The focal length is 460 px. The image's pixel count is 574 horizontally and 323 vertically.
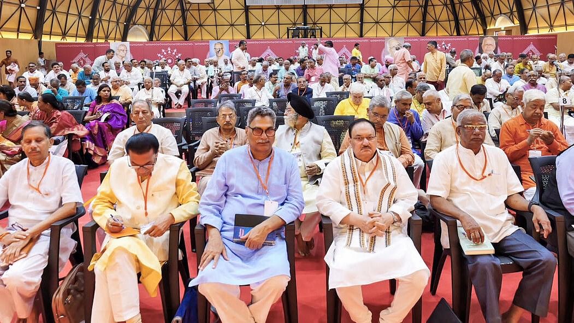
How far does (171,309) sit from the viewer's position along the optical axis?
8.55 feet

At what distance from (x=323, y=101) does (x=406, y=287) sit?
14.0ft

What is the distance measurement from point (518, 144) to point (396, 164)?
1559 mm

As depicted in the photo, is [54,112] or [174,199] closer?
[174,199]

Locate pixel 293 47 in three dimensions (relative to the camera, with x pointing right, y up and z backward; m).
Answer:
(0.24, 4.13, -16.58)

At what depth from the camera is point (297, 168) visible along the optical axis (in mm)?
2865

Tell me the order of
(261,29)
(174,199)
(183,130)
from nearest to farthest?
(174,199)
(183,130)
(261,29)

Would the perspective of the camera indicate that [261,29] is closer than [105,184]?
No

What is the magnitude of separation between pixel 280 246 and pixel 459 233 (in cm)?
106

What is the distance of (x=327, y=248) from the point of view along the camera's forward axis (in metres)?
2.56

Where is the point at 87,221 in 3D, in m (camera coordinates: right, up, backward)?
(-1.98, -0.59, -4.51)

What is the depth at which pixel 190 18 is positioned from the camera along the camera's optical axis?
27250 millimetres

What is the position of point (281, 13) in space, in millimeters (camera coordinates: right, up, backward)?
(-322, 8706, -26938)

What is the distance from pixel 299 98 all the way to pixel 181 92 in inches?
326

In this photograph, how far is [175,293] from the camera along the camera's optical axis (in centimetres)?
258

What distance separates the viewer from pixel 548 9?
70.6ft

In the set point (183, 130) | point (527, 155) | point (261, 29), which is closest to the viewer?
point (527, 155)

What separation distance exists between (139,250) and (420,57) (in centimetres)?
1544

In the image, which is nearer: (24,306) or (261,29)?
(24,306)

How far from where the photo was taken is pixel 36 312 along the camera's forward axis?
2625 millimetres

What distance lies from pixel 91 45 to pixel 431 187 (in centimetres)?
1594

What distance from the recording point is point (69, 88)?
35.2 feet

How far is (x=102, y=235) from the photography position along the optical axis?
10.2ft
